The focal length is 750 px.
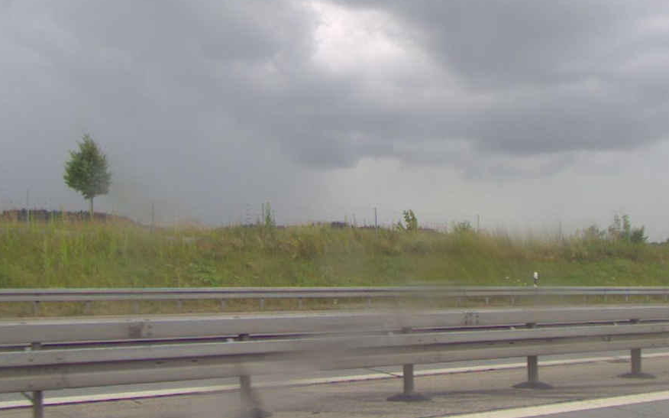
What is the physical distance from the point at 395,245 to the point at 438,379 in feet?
67.3

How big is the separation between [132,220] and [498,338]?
18.4 meters

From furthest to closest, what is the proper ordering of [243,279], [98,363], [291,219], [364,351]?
[291,219]
[243,279]
[364,351]
[98,363]

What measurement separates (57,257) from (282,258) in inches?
305

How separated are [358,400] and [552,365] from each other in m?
4.48

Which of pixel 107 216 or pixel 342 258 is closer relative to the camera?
pixel 107 216

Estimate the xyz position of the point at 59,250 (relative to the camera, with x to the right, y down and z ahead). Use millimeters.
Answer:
(-8448, 1210, 22639)

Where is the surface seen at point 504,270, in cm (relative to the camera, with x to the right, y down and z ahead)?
(701, 246, 3151)

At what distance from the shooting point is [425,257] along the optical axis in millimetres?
29957

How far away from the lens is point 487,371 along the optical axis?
34.2 ft

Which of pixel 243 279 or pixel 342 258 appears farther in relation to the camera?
pixel 342 258

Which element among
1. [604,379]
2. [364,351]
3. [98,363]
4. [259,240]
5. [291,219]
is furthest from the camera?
[291,219]

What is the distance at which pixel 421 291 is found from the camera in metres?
27.1

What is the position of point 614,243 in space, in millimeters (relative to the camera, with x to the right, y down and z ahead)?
(13705, 1668, 37748)

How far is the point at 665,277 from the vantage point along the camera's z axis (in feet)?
119

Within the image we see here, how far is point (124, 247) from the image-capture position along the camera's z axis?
2382 cm

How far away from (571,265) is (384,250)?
9604mm

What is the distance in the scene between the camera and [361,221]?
30074 millimetres

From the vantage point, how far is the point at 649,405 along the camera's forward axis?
303 inches

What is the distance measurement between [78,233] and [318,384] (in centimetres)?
1636

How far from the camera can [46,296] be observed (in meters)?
20.2

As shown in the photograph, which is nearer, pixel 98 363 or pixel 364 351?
pixel 98 363

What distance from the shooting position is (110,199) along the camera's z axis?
86.5ft
